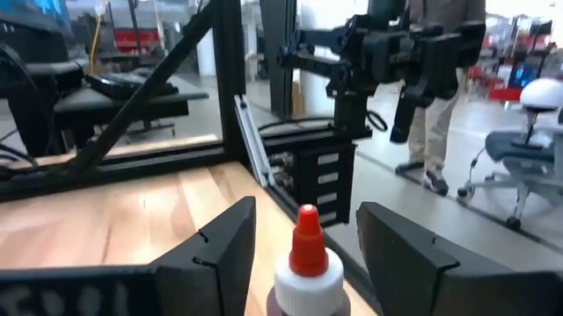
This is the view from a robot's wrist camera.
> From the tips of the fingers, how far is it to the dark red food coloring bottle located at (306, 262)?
About 19 millimeters.
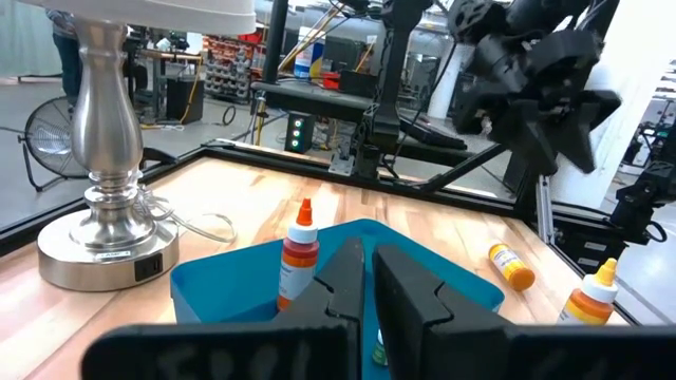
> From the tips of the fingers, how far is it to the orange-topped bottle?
About 227 millimeters.
